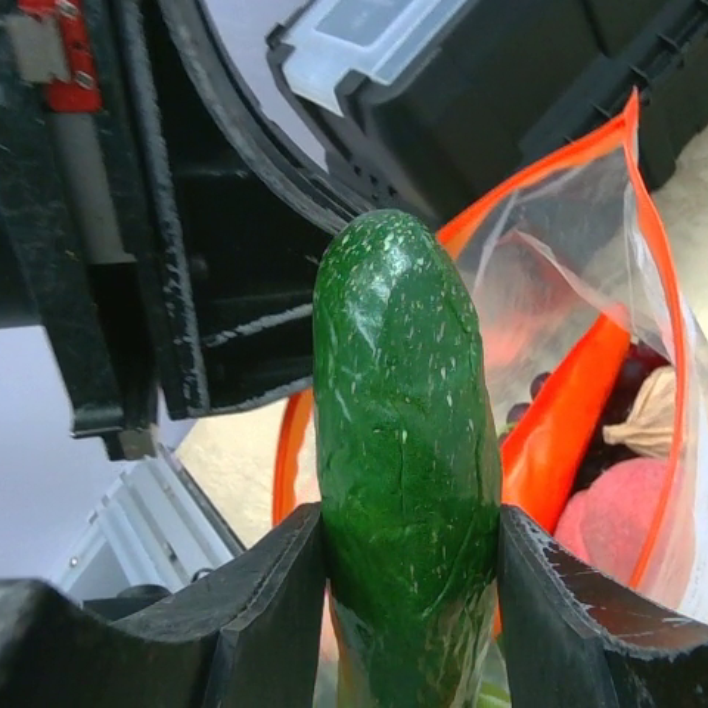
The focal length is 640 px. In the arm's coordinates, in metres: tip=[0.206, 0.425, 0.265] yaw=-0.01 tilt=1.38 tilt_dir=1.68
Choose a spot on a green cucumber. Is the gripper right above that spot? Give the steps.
Green cucumber: pixel (404, 384)
Spot straight below the gripper: (412, 519)
Gap right in the picture: about 0.022 m
Gap up in the picture: about 0.008 m
Picture right, in the arm's axes = (cos(yaw), sin(yaw)) = (cos(-0.01), sin(-0.01)) = (1.000, -0.010)
Picture up, in the arm's axes = (-sin(yaw), cos(yaw)) = (0.010, 1.000)
Move = gap right * picture right + gap up * picture up = 0.022 * (1.000, -0.010) + 0.008 * (0.010, 1.000) = (0.022, 0.008) m
Target = tip + move = (0.206, 0.425) + (0.022, 0.008) = (0.228, 0.433) m
Length of the move = sqrt(0.022^2 + 0.008^2) = 0.023 m
Lined up (within 0.02 m)? 0.023 >= 0.02, so no
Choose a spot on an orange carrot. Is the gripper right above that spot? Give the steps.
Orange carrot: pixel (559, 429)
Spot straight below the gripper: (412, 519)
Gap right in the picture: about -0.003 m
Gap up in the picture: about 0.086 m
Picture right, in the arm's axes = (cos(yaw), sin(yaw)) = (cos(-0.01), sin(-0.01)) = (1.000, -0.010)
Picture up, in the arm's axes = (-sin(yaw), cos(yaw)) = (0.010, 1.000)
Move = gap right * picture right + gap up * picture up = -0.003 * (1.000, -0.010) + 0.086 * (0.010, 1.000) = (-0.002, 0.086) m
Target = tip + move = (0.206, 0.425) + (-0.002, 0.086) = (0.204, 0.511) m
Length of the move = sqrt((-0.002)^2 + 0.086^2) = 0.086 m
Lined up (within 0.02 m)? 0.086 >= 0.02, so no
